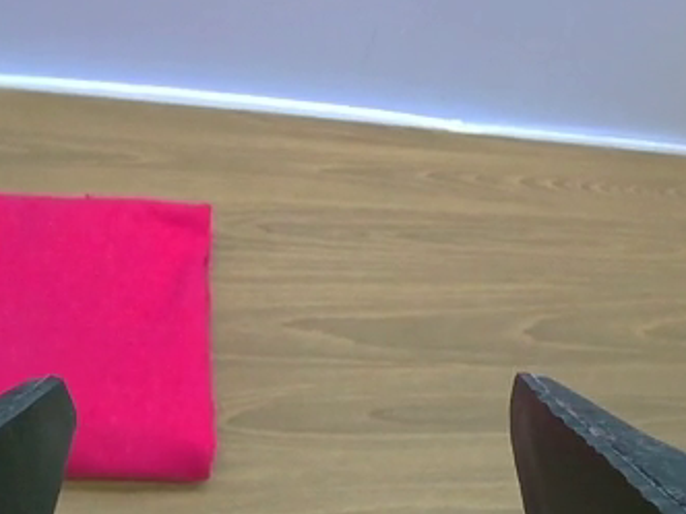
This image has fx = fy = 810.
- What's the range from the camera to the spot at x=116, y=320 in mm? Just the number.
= 509
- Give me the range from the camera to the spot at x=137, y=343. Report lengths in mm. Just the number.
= 499
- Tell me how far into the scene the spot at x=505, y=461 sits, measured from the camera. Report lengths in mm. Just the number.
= 530
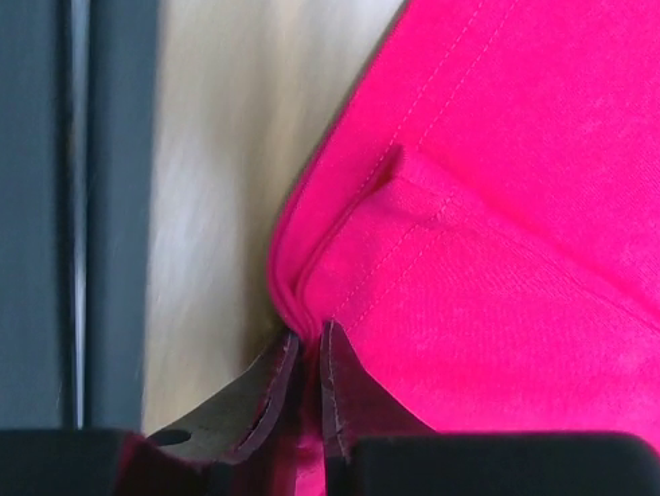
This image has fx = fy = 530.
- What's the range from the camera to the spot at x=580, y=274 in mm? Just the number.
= 152
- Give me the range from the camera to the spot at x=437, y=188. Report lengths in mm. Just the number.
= 137
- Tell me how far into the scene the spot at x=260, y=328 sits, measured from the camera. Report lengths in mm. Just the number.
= 151
